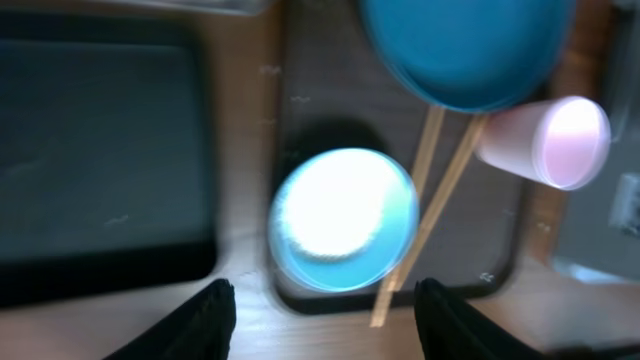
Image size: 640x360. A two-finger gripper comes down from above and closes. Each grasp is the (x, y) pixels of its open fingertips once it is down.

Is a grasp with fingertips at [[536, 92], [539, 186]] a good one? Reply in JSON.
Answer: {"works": true}

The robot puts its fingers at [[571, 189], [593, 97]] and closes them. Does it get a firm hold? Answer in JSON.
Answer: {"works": false, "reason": "slips"}

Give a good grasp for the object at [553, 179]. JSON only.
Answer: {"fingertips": [[526, 187], [544, 91]]}

